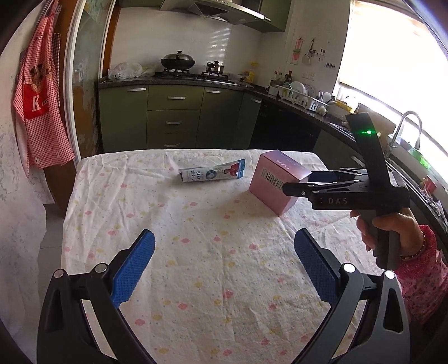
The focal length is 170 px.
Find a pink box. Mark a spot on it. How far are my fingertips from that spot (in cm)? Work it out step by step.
Where the fingertips would meet: pixel (222, 229), depth ≈ 13.1 cm
Pink box: pixel (276, 168), depth ≈ 25.4 cm
Ahead = object depth - fingertip depth = 25.4 - 13.1 = 12.3 cm
Right of the fingertips ≈ 8.2 cm
Down from the fingertips ≈ -5.9 cm
Distance = sqrt(ahead^2 + right^2 + down^2) = sqrt(12.3^2 + 8.2^2 + (-5.9)^2) = 15.9 cm
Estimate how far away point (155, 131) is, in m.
1.328
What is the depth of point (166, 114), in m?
1.285
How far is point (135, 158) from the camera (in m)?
0.283
